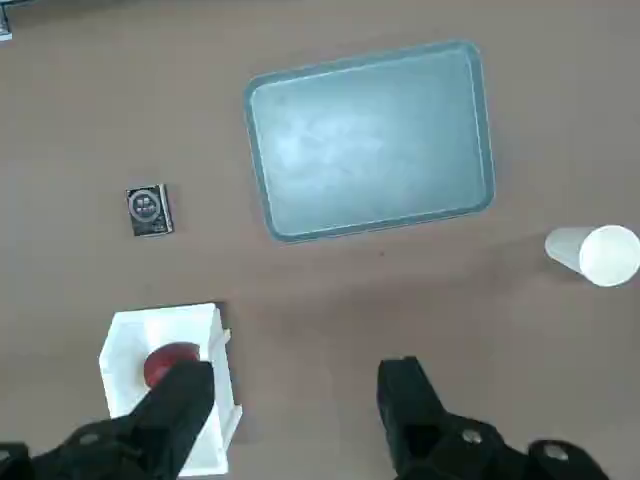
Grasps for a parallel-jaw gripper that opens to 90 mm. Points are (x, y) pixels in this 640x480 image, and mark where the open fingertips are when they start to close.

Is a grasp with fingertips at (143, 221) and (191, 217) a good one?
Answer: No

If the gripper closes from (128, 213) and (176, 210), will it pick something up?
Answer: Yes

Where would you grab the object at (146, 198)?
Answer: [[142, 183], [162, 238]]

